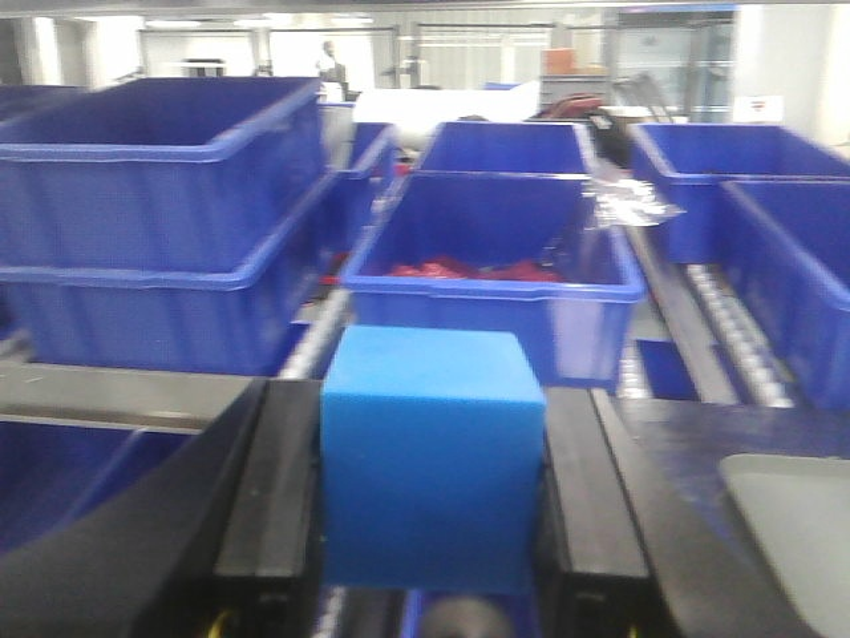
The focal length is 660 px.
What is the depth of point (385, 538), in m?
0.108
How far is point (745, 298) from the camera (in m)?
1.004
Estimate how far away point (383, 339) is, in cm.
11.4
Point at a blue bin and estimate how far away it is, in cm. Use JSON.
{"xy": [164, 173], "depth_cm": 72.9}
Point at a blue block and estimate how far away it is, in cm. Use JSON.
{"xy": [432, 412], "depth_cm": 9.7}
